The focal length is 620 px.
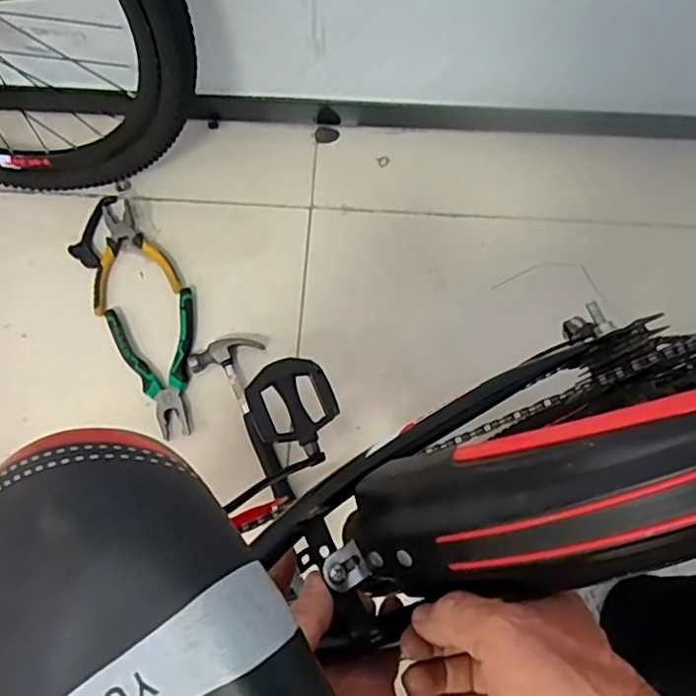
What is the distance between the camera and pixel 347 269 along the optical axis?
815 millimetres

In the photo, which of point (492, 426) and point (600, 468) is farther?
point (492, 426)

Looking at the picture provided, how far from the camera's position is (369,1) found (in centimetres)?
69.5

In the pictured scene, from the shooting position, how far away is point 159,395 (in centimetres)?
78.1

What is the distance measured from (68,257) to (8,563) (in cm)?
73.3

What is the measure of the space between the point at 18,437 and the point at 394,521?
0.642 m

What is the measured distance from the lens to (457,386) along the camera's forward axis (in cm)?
78.0

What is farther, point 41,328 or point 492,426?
point 41,328

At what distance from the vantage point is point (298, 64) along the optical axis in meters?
0.745

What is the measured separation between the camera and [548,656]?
0.842ft

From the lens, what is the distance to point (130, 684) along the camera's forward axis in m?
0.156

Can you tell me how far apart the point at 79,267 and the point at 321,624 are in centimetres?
65.1

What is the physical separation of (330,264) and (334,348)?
115 mm

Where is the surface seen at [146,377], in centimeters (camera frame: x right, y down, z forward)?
(-25.5, 3.7, 78.6)

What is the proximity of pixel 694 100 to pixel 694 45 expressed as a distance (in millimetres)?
80

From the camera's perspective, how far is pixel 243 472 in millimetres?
761

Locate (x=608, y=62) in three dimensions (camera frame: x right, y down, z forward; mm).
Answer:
(277, -303, 660)

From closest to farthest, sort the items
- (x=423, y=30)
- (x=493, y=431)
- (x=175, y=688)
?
(x=175, y=688) < (x=493, y=431) < (x=423, y=30)

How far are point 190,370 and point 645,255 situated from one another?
58.1 centimetres

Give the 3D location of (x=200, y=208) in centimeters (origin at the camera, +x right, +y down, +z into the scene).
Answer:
(-19.9, -18.9, 84.2)

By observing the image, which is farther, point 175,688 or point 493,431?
point 493,431

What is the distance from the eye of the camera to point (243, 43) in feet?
2.350

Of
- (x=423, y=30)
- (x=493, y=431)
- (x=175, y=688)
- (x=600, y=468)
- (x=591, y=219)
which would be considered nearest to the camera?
(x=175, y=688)
